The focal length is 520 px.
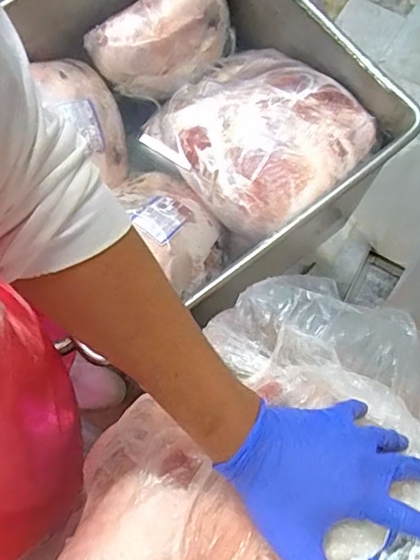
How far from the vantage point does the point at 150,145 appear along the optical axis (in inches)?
40.93

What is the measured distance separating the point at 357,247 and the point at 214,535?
1176 mm

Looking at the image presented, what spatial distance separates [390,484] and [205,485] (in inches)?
5.86

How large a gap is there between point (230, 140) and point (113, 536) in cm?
66.6

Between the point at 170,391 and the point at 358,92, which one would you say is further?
the point at 358,92

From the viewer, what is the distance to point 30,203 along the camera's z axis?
0.32 m

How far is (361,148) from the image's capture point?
908mm

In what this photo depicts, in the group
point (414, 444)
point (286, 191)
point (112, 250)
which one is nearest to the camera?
point (112, 250)

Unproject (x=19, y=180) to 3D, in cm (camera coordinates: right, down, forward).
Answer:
(-11.2, -5.9, 30.6)

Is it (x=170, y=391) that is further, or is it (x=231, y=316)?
(x=231, y=316)

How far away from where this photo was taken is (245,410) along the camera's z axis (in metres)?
0.40

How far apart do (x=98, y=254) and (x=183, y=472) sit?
0.20 m

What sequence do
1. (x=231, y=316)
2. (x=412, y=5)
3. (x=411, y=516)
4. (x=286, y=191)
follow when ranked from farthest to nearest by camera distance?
(x=412, y=5) → (x=286, y=191) → (x=231, y=316) → (x=411, y=516)

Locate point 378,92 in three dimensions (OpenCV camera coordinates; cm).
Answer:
(28.7, -32.0, 86.5)

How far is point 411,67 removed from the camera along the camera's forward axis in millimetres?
1558

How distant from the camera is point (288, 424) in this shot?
416 mm

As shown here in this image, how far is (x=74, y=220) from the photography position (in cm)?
32.7

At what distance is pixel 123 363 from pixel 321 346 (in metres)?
0.27

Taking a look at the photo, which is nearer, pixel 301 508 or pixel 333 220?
pixel 301 508

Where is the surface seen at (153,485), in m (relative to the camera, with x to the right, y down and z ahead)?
(-0.045, 0.164, 0.425)

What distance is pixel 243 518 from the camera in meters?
0.41

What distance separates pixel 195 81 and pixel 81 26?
27.3 cm

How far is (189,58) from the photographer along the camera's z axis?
1010 mm
